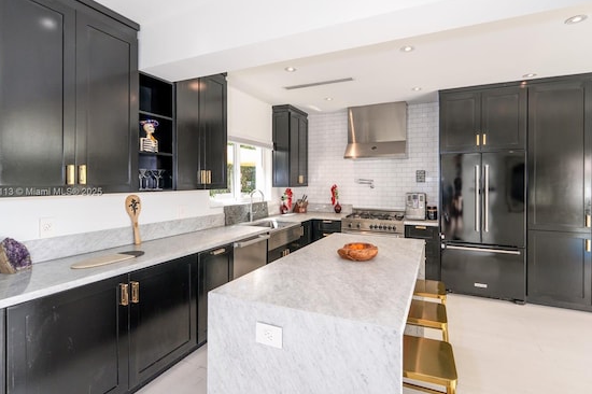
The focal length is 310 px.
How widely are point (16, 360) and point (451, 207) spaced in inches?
166

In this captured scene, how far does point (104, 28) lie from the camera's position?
7.39 ft

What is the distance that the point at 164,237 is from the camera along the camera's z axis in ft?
10.0

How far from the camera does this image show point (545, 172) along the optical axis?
358 cm

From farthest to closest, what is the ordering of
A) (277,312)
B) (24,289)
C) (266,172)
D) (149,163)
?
(266,172) > (149,163) > (24,289) > (277,312)

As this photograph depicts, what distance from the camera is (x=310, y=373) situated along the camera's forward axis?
1329mm

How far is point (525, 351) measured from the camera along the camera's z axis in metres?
2.71

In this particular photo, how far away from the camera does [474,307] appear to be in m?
3.66

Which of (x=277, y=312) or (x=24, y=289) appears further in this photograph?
(x=24, y=289)

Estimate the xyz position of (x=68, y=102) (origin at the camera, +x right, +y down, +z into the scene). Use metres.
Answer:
(-1.45, -0.60, 2.06)

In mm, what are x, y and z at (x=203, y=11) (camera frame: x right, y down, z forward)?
(-642, -1306, 2213)

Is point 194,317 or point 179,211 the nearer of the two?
point 194,317

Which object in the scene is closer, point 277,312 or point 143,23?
point 277,312

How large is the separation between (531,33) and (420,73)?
42.7 inches

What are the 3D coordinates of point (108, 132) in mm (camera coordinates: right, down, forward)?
(-1357, -466, 2326)

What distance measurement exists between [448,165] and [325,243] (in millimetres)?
2320

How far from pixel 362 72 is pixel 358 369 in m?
3.02

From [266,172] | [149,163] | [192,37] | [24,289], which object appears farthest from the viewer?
[266,172]

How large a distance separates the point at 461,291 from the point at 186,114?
3.88 m

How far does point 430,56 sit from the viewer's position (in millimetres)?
2930

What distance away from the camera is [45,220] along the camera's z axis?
7.23 ft

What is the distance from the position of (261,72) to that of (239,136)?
1.01 metres

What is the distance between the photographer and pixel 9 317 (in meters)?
1.55
